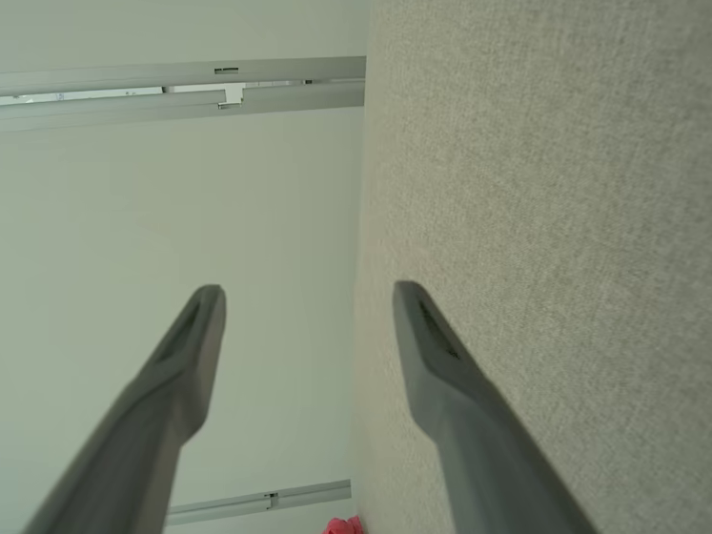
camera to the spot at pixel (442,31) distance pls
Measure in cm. roughly 23.6 centimeters
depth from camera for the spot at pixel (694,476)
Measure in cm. roughly 13.8 centimeters
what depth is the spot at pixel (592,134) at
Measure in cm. roughly 15.3 centimeters
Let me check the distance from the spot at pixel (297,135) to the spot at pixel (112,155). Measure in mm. roughly 294 millimeters
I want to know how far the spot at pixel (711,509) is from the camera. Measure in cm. roughly 13.5 centimeters
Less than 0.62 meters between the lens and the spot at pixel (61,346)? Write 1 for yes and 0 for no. 0
